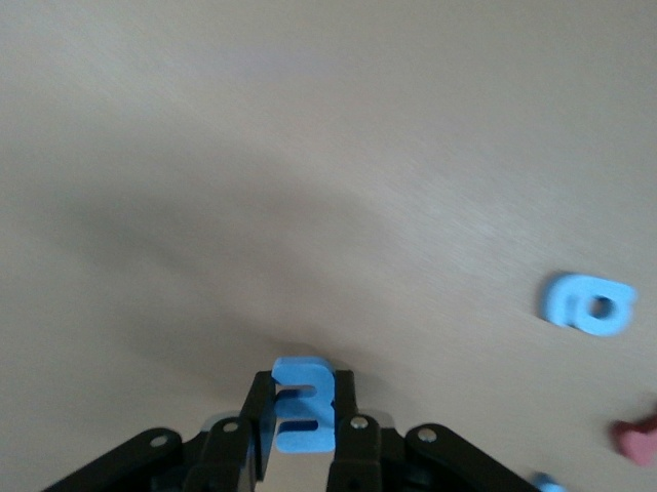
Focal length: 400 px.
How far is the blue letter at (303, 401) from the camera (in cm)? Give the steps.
Real span: about 3.9 cm
Edge pixels: (303, 357), (303, 452)
Span in the image = 452 - 357 = 95 px
Depth = focal length * real span / span in the image = 400 * 3.9 / 95 = 16.4 cm
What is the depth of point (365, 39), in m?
0.16
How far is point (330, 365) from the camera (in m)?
0.16
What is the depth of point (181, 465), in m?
0.11
